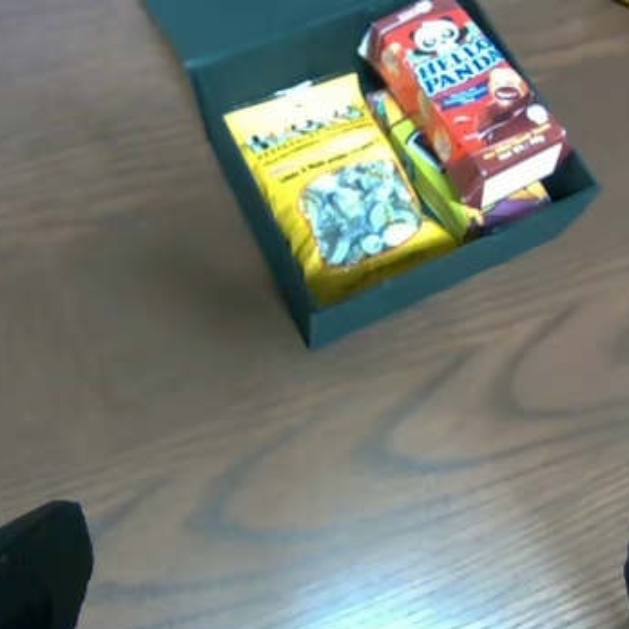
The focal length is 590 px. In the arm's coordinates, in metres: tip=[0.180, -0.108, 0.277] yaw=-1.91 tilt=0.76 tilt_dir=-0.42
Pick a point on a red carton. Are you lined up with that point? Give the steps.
Red carton: at (492, 129)
Spot straight below the gripper: (314, 517)
Gap right in the picture ~ 0.095 m
Gap up in the picture ~ 0.220 m
Picture right, in the arm's axes = (cos(yaw), sin(yaw)) = (cos(-1.91), sin(-1.91)) = (-0.333, -0.943)
Picture up, in the arm's axes = (-sin(yaw), cos(yaw)) = (0.943, -0.333)
Move = gap right * picture right + gap up * picture up = 0.095 * (-0.333, -0.943) + 0.220 * (0.943, -0.333) = (0.176, -0.163) m
New position = tip + move = (0.180, -0.108) + (0.176, -0.163) = (0.356, -0.271) m
Distance to move = sqrt(0.176**2 + (-0.163)**2) = 0.240 m
Lined up (within 0.02 m)? 0.240 >= 0.02, so no
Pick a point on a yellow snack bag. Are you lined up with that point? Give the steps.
Yellow snack bag: at (359, 232)
Spot straight below the gripper: (314, 517)
Gap right in the picture ~ 0.022 m
Gap up in the picture ~ 0.180 m
Picture right, in the arm's axes = (cos(yaw), sin(yaw)) = (cos(-1.91), sin(-1.91)) = (-0.333, -0.943)
Picture up, in the arm's axes = (-sin(yaw), cos(yaw)) = (0.943, -0.333)
Move = gap right * picture right + gap up * picture up = 0.022 * (-0.333, -0.943) + 0.180 * (0.943, -0.333) = (0.162, -0.081) m
New position = tip + move = (0.180, -0.108) + (0.162, -0.081) = (0.342, -0.189) m
Distance to move = sqrt(0.162**2 + (-0.081)**2) = 0.181 m
Lined up (within 0.02 m)? 0.181 >= 0.02, so no
